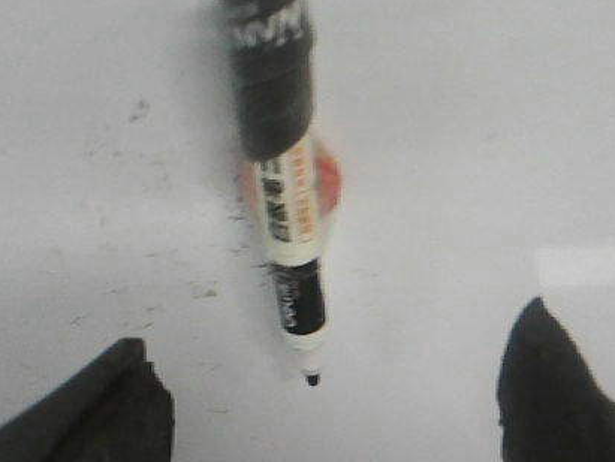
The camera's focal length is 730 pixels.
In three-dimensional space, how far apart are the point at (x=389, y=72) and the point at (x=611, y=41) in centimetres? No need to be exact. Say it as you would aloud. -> six centimetres
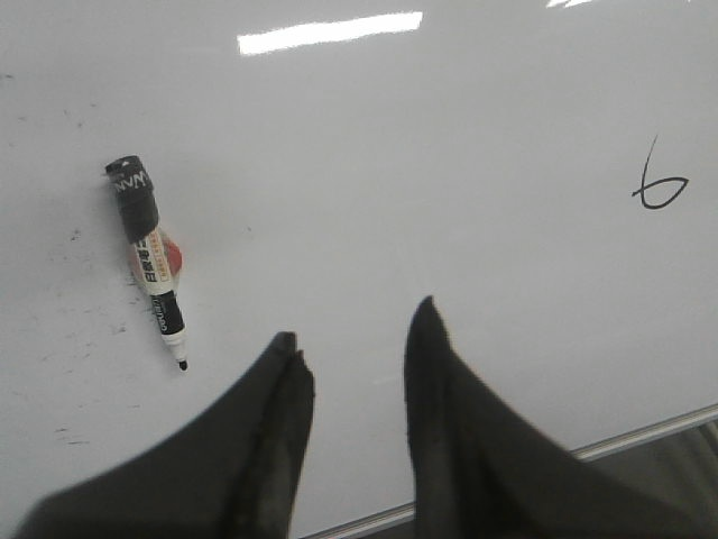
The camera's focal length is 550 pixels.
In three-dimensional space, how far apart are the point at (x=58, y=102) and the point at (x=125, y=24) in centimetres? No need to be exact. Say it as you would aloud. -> six centimetres
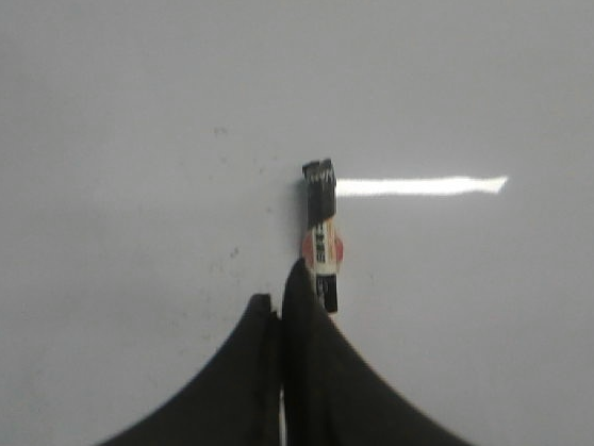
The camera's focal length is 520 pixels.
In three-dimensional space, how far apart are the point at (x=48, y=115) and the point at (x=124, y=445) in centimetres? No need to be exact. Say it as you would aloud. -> thirty-seven centimetres
